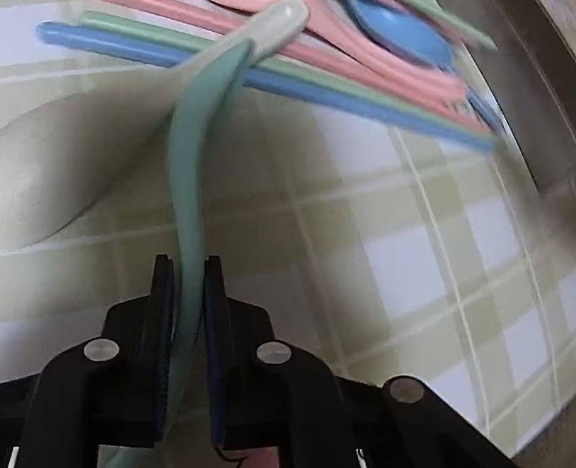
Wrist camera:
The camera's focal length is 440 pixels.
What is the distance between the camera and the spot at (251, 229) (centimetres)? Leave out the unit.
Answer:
14.9
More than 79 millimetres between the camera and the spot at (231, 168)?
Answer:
yes
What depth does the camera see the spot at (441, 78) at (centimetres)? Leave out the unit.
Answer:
20.4
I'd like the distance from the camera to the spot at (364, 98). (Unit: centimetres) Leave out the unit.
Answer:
18.7
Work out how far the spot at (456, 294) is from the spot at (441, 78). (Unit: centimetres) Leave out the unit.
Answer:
10.5
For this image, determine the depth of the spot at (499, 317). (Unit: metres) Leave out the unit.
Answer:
0.191
